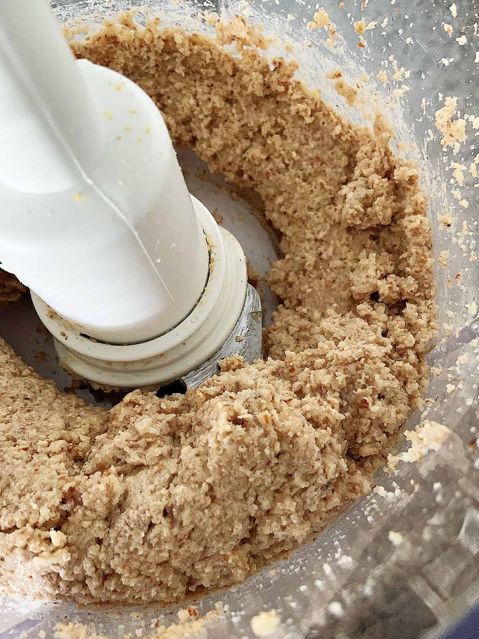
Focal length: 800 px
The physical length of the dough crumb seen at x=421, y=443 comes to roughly 1.8 centimetres.
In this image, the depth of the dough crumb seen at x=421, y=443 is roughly 20.4 centimetres.
